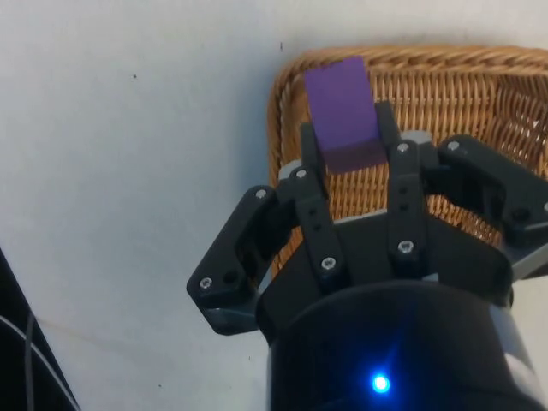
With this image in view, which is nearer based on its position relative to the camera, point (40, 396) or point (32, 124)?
point (32, 124)

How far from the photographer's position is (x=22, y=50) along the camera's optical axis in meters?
0.39

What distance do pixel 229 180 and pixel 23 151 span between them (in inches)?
6.87

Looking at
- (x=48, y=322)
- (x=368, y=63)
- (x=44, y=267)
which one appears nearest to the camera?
(x=368, y=63)

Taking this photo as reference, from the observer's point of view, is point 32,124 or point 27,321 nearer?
point 32,124

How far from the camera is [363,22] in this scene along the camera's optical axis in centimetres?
35.8

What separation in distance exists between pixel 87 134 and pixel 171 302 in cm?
20.6

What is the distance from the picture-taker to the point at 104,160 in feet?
1.46

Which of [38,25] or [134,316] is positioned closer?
[38,25]

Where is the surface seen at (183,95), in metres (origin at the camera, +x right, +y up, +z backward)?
(-0.071, 0.092, -0.401)

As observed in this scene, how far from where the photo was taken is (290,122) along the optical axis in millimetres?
347

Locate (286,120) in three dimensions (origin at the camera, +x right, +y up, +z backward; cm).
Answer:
(0.7, 6.1, -33.8)

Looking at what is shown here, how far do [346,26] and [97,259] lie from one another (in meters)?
0.33

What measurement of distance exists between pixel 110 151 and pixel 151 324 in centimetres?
22.2

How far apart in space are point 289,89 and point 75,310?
38.1 centimetres

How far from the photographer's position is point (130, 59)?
386 mm

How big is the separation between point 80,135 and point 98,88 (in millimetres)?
49

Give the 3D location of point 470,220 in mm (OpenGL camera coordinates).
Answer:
(161, -5, -434)

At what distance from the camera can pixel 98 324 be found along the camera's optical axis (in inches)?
22.95

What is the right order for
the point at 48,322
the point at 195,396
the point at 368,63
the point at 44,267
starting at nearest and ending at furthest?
1. the point at 368,63
2. the point at 44,267
3. the point at 48,322
4. the point at 195,396

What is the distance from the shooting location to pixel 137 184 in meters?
0.46

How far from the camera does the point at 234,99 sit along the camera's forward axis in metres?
0.40

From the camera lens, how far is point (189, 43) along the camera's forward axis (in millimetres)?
375
